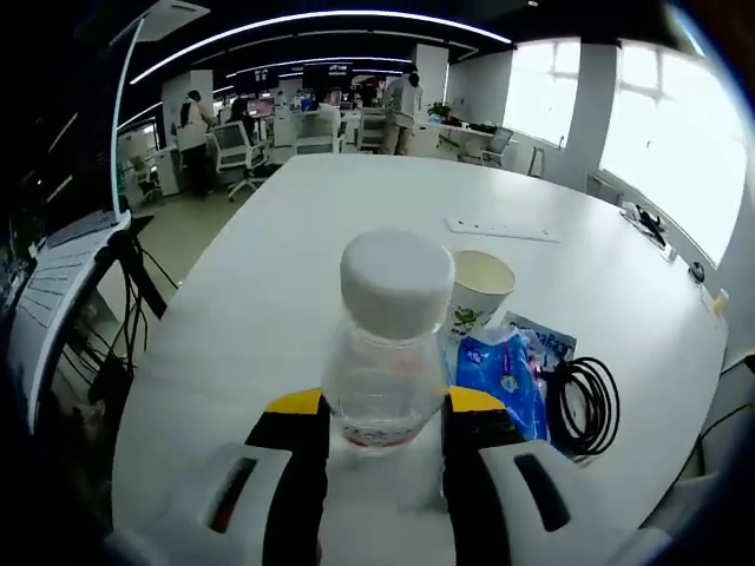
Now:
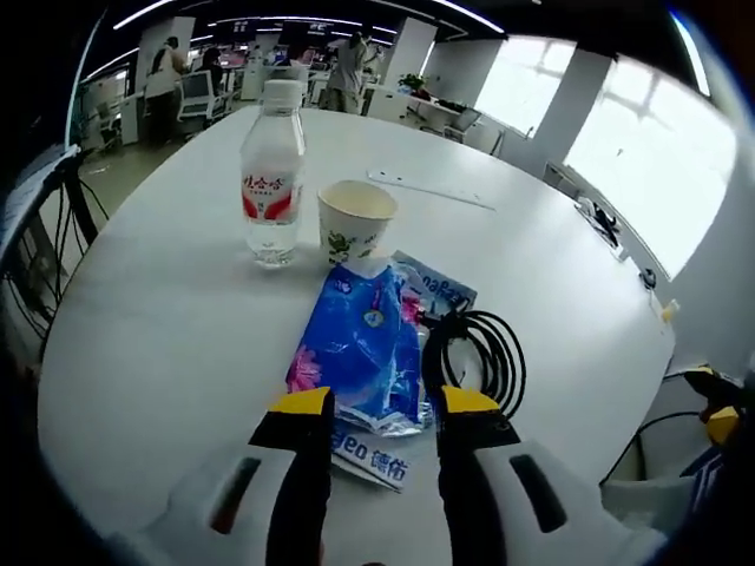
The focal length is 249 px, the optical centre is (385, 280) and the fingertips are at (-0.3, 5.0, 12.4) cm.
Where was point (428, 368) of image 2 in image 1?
[550, 416]
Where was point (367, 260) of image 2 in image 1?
[490, 327]
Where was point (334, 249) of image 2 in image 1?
[460, 321]
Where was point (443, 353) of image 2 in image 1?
[563, 403]
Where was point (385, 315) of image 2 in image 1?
[518, 379]
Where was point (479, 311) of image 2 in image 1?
[582, 358]
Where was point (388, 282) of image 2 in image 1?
[518, 349]
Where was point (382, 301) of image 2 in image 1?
[513, 366]
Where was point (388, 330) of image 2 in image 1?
[524, 392]
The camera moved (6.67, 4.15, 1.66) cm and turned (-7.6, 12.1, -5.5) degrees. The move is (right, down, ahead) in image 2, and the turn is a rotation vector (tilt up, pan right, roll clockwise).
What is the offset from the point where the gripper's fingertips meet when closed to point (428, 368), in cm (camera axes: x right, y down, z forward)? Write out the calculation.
Match in image 1: (550, 416)
Lens distortion: too large to triangulate
Depth by eye ≈ 19.2 cm
Right of the camera ≈ 3.6 cm
Down from the camera ≈ 7.2 cm
Offset = (right, down, depth) − fingertips = (3.6, 7.2, 19.2) − (-0.3, 5.0, 12.4) = (3.9, 2.2, 6.8) cm
If I closed now, would that point be between the fingertips? no
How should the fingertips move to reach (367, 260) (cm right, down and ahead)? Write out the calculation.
Match in image 1: (490, 327)
Lens distortion: too large to triangulate
Depth by eye ≈ 24.4 cm
Right of the camera = (x − centre x) × depth ÷ focal length = (367 − 385) × 24.4 ÷ 249 = -1.8 cm
Down from the camera = (y − centre y) × depth ÷ focal length = (260 − 280) × 24.4 ÷ 249 = -2.0 cm
Offset = (right, down, depth) − fingertips = (-1.8, -2.0, 24.4) − (-0.3, 5.0, 12.4) = (-1.5, -7.0, 12.0) cm
If I closed now, would that point be between the fingertips? no
